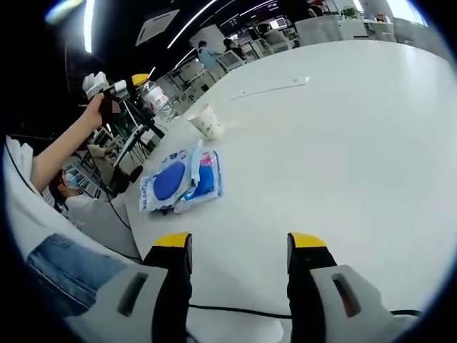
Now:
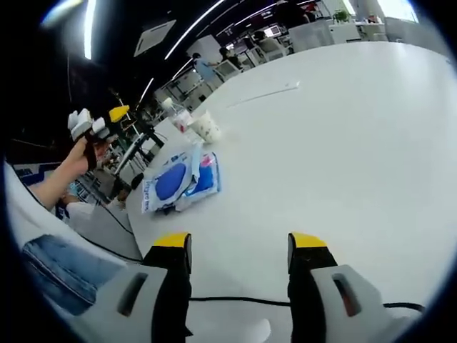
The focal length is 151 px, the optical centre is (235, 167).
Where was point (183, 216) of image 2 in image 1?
[182, 218]
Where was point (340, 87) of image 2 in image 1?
[352, 88]
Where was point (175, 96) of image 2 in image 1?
[177, 85]
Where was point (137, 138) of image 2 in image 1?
[136, 130]
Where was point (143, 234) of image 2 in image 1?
[142, 233]
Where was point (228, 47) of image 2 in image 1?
[232, 38]
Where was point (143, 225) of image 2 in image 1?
[141, 224]
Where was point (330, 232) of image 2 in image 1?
[335, 252]
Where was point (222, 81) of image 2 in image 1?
[225, 72]
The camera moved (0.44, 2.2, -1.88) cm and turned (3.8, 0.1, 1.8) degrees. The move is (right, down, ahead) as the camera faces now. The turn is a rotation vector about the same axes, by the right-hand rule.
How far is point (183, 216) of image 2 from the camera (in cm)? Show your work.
Match in image 1: (182, 218)
Lens distortion: too large to triangulate
Depth by eye ≈ 27.9 cm
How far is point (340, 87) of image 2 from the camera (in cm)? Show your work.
Match in image 1: (352, 88)
Lens distortion: too large to triangulate
Depth by eye ≈ 24.9 cm
